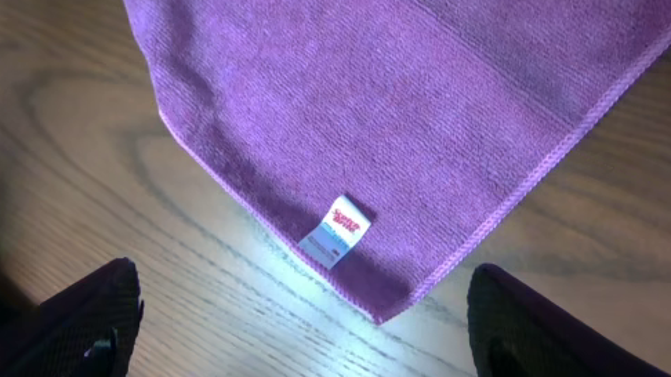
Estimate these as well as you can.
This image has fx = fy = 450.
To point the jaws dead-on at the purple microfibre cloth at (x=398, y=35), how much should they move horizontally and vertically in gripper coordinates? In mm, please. right: 46, then up: 24
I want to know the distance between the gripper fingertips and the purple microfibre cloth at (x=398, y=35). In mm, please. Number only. 154
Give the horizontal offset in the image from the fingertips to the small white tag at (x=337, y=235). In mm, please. right: 18
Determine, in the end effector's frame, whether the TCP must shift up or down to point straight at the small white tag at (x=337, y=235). down
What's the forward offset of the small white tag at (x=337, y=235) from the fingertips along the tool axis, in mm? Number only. 118
